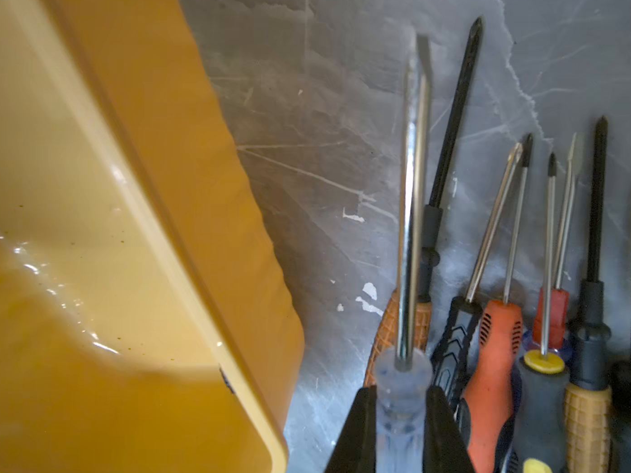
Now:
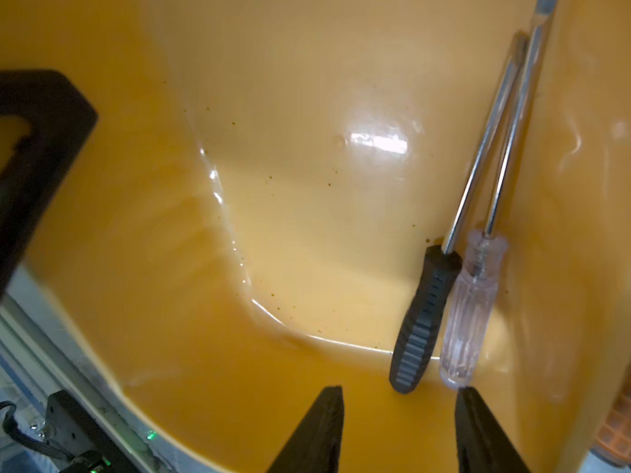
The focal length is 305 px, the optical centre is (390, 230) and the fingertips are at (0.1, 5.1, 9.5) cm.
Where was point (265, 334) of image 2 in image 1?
[121, 373]
